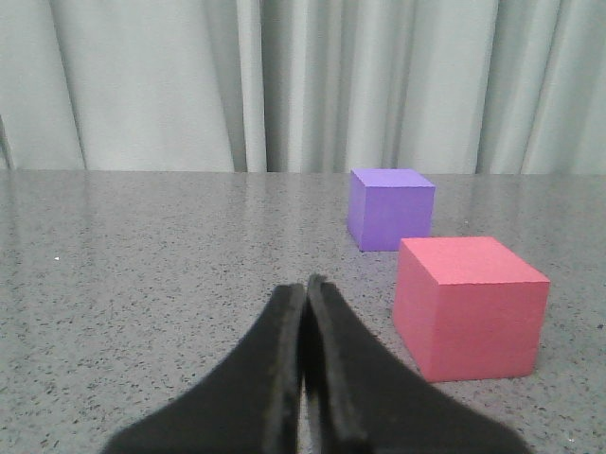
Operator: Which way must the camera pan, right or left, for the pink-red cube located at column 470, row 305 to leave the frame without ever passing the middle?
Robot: left
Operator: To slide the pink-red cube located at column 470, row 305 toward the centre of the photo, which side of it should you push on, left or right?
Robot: right
